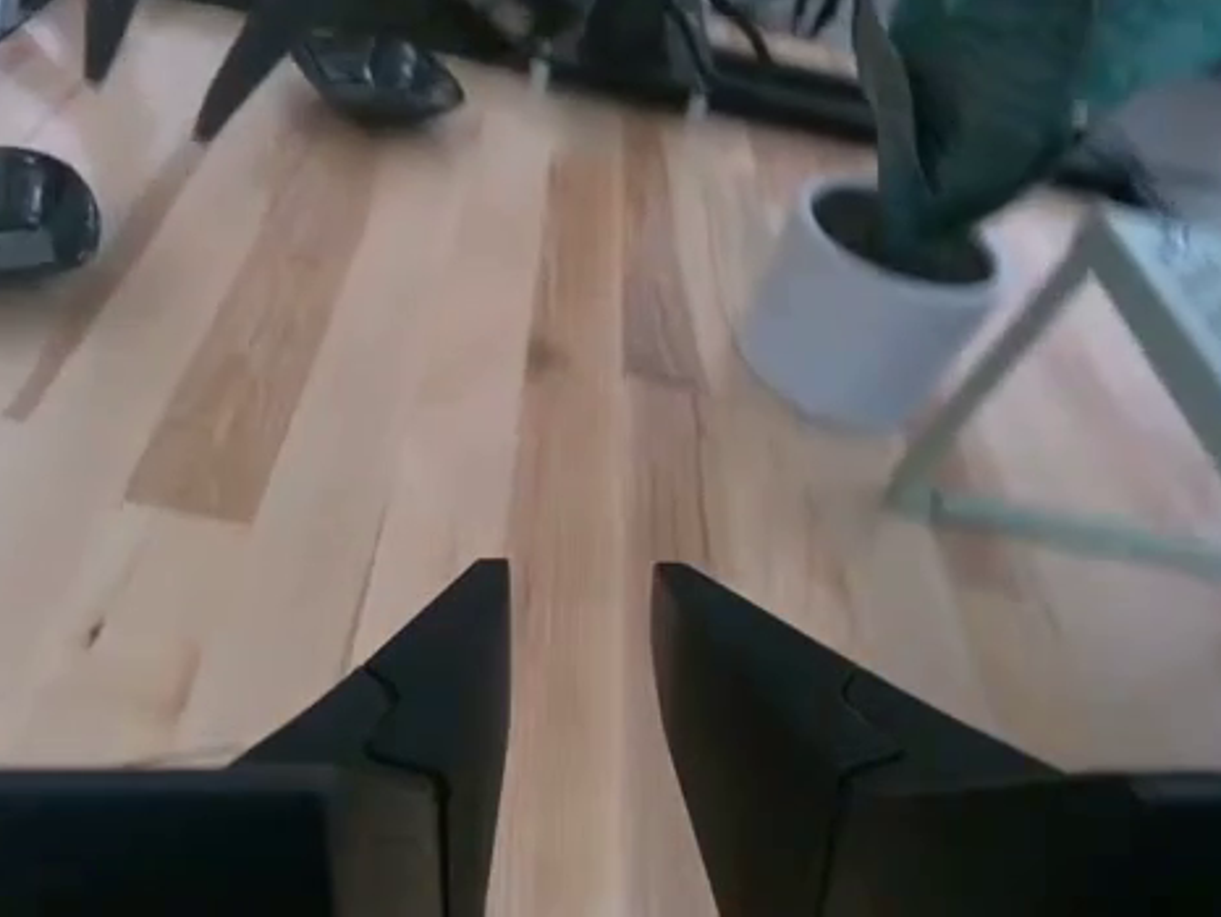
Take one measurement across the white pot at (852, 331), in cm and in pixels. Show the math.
Physical size ≈ 8.3 cm
Edges: (771, 266), (951, 356)
Size in pixels = √((951 − 771)² + (356 − 266)²) = 201 px
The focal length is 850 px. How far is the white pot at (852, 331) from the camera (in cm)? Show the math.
Distance = focal length × physical size ÷ size in pixels = 850 × 8.3 ÷ 201 = 35.1 cm
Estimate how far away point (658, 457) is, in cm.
35.0
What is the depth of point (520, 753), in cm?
25.5
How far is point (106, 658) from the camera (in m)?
0.252
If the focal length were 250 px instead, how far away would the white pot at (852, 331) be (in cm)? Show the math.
Distance = focal length × physical size ÷ size in pixels = 250 × 8.3 ÷ 201 = 10.3 cm
